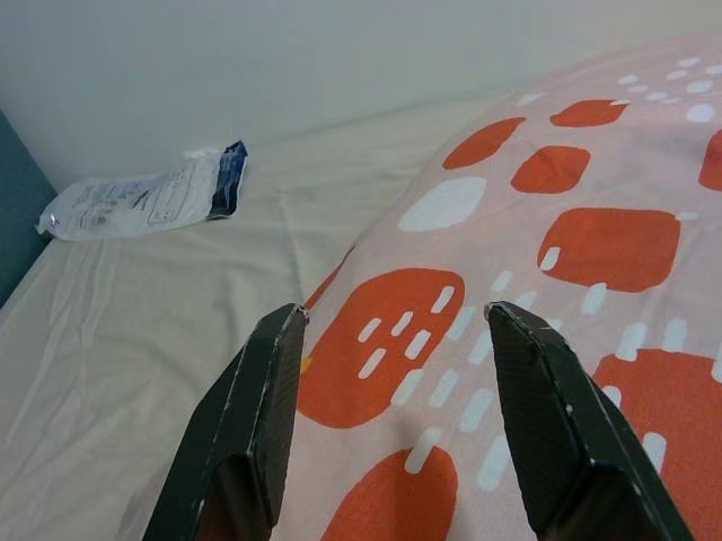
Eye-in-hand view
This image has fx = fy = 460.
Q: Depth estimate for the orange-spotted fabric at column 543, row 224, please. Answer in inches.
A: 7.8
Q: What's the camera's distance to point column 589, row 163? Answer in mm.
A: 219
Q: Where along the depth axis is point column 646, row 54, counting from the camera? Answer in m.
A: 0.327
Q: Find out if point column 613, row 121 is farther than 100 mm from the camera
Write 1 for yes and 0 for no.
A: 1
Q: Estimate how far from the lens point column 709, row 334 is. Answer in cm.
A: 13.6
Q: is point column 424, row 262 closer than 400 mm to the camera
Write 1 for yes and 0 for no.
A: 1
